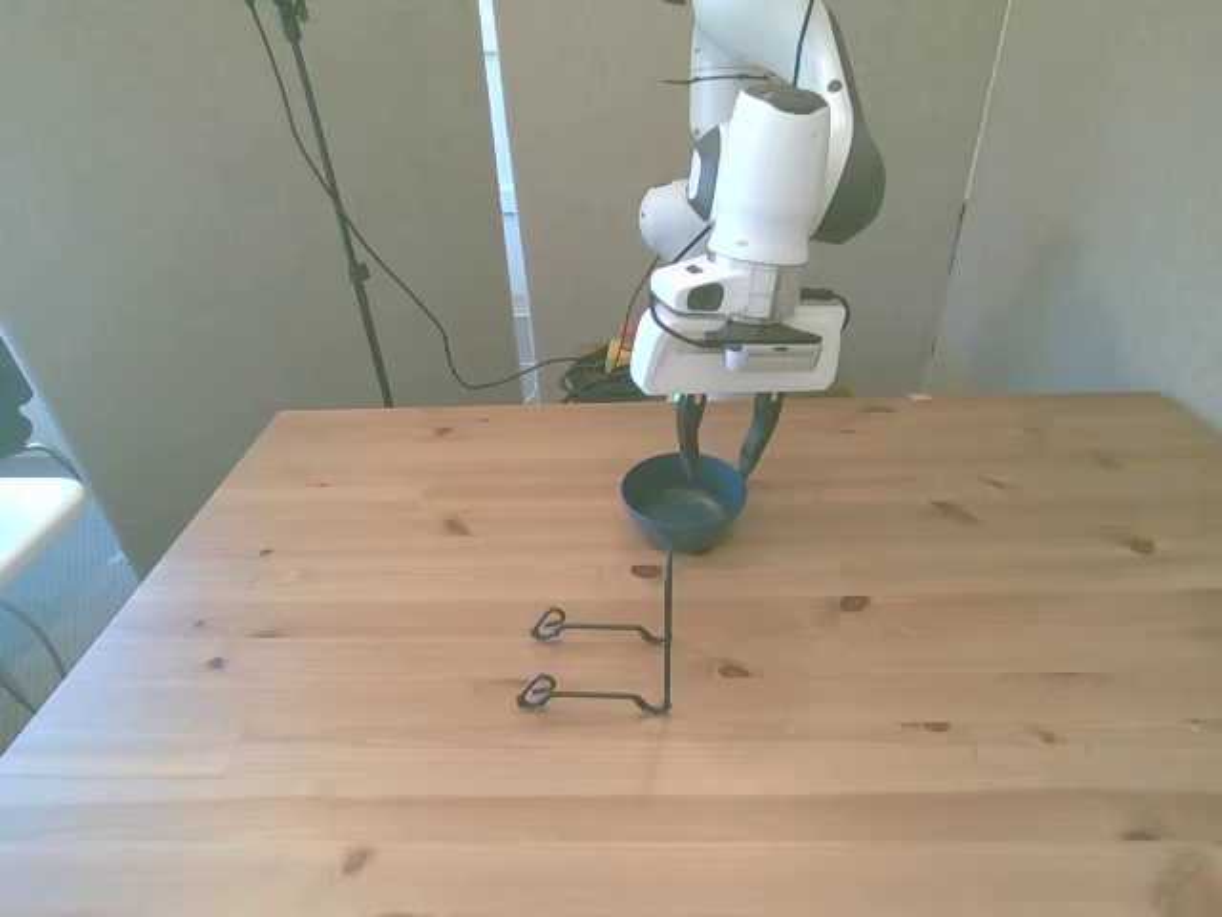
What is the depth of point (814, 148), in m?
0.580
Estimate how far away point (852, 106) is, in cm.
70.3
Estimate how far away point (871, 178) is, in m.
0.664
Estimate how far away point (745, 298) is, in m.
0.623
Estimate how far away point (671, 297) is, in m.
0.620
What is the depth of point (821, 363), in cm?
70.6
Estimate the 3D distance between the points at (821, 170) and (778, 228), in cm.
5.6
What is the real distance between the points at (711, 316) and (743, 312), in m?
0.028
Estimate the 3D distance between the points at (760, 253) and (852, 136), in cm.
17.2
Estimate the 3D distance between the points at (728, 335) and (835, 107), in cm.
25.0
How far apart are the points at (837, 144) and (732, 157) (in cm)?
13.6
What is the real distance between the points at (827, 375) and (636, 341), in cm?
19.2
